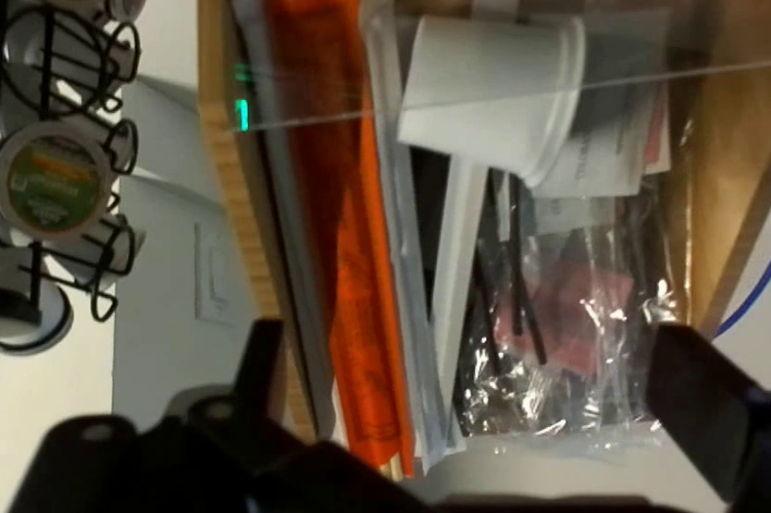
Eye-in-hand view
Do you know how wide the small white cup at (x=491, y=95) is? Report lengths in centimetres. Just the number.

4.5

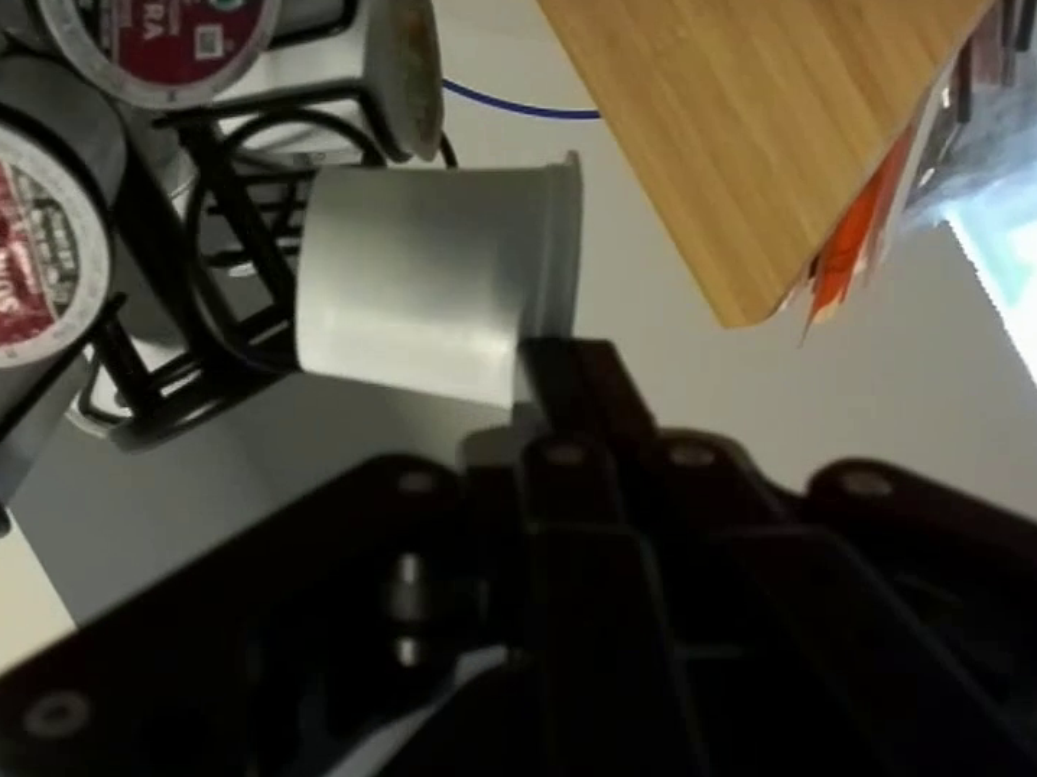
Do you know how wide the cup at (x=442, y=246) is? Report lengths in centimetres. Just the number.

4.7

